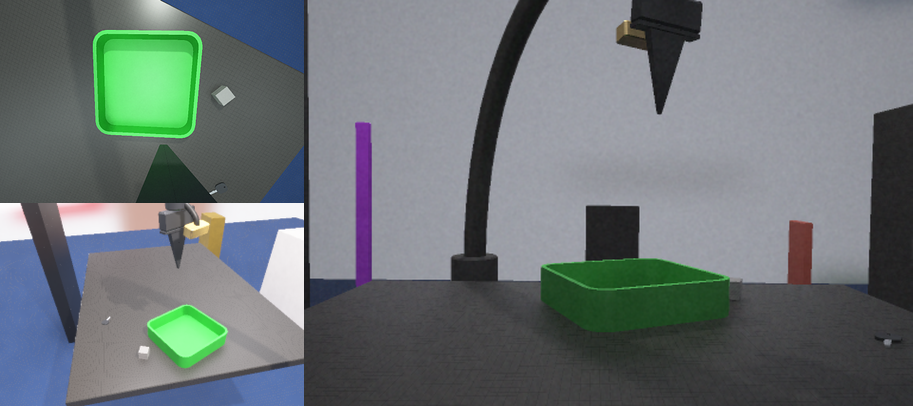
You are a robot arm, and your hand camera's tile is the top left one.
Operator: How far is the fingertip position from the key in centimeters? Reply in plain English.
Robot: Around 37.2 centimeters to the key.
Operator: The block sideways from the fingers: how far in centimeters? Reply in plain English.
Robot: 14.0 centimeters right.
Operator: Along the tool's pointing axis, how far past the tip is the block in centimeters? Reply in plain English.
Robot: 22.3 centimeters or so.
